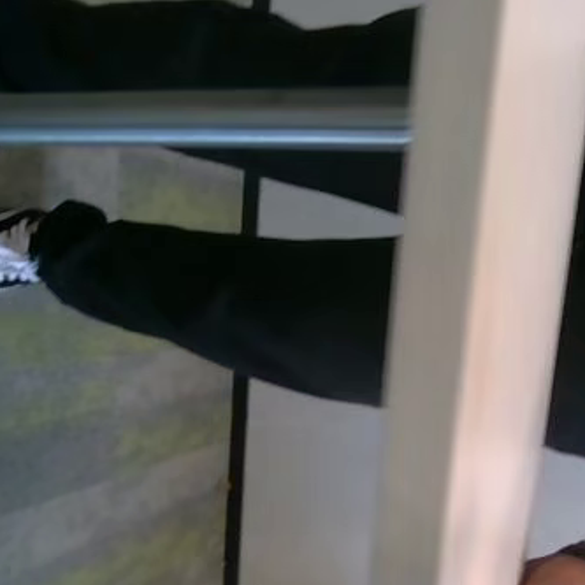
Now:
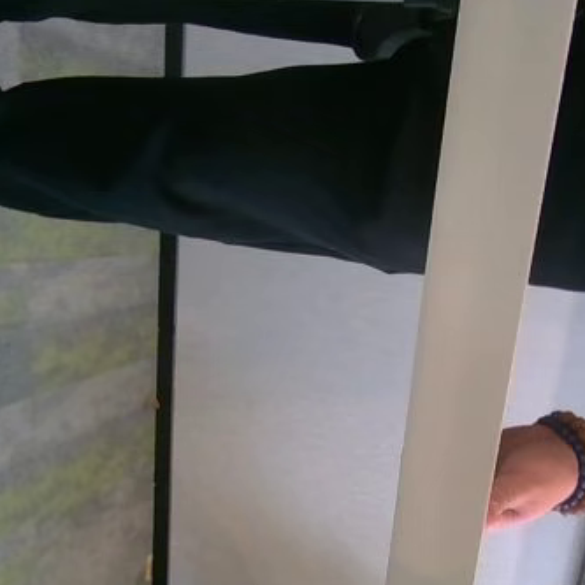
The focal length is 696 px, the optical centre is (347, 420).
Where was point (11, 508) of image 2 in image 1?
[90, 583]
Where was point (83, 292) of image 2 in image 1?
[164, 381]
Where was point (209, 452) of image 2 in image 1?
[277, 533]
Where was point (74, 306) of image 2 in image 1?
[156, 394]
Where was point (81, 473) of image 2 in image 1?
[155, 551]
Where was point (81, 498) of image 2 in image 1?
[154, 575]
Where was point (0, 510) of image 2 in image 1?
out of view
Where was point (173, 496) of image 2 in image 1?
[241, 576]
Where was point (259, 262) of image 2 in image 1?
hidden
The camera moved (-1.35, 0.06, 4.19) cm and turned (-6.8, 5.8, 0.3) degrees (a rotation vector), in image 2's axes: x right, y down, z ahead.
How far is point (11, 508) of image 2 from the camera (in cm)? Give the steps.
Same point in image 1: (90, 583)
Lens distortion: small
Without the rotation = (90, 583) rotated by (6.8, -5.8, -0.3) degrees = (14, 504)
Parallax in y = 504 − 508 = -4 px, too small to triangulate
Estimated depth ≈ 119.2 cm
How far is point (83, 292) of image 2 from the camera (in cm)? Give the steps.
Same point in image 1: (164, 381)
Lens distortion: small
Without the rotation = (164, 381) rotated by (6.8, -5.8, -0.3) degrees = (83, 296)
Parallax in y = 296 − 292 = 4 px, too small to triangulate
Estimated depth ≈ 127.4 cm
